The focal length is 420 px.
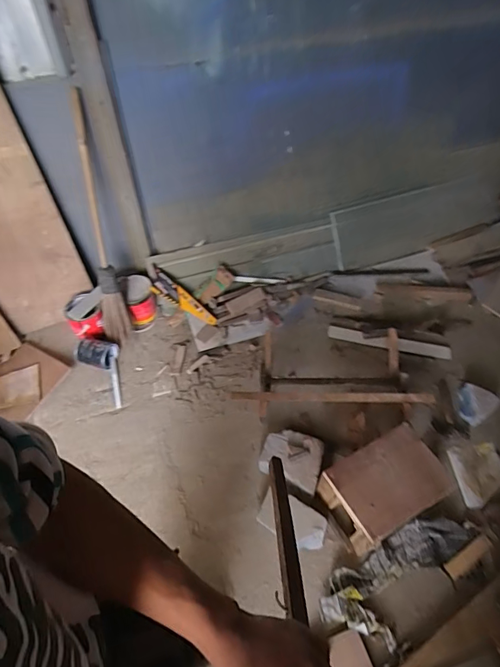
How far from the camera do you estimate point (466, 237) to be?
7.006 ft

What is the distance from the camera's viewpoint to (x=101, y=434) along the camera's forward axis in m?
1.54

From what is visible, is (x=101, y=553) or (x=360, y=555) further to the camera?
(x=360, y=555)

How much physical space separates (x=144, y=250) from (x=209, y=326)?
428 mm

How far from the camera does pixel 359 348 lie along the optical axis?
1765mm

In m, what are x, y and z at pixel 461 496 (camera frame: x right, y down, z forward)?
(0.710, 0.546, 1.394)

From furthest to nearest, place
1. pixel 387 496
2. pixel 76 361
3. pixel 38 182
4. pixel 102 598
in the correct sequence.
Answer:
1. pixel 76 361
2. pixel 38 182
3. pixel 387 496
4. pixel 102 598

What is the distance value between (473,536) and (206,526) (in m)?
0.84

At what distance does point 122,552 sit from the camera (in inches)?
14.80

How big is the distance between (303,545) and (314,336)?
86.9 centimetres

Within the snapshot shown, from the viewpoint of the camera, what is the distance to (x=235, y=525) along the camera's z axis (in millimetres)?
1349

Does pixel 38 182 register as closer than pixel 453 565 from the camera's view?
No

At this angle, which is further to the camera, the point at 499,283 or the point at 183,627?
the point at 499,283

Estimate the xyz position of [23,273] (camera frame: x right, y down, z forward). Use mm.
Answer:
(-879, -232, 1610)

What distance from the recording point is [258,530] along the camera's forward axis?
1327 mm

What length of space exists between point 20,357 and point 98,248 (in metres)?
0.56

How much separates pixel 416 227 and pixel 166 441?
152.0 centimetres

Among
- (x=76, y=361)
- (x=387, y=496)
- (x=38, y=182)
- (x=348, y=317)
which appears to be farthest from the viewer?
(x=348, y=317)

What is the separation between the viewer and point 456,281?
2011 millimetres

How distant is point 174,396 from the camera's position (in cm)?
164.1

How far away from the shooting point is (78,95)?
1254 millimetres

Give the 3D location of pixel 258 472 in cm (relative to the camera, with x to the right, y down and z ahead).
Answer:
(3.1, 47.9, 143.8)

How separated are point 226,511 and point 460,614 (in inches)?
28.72
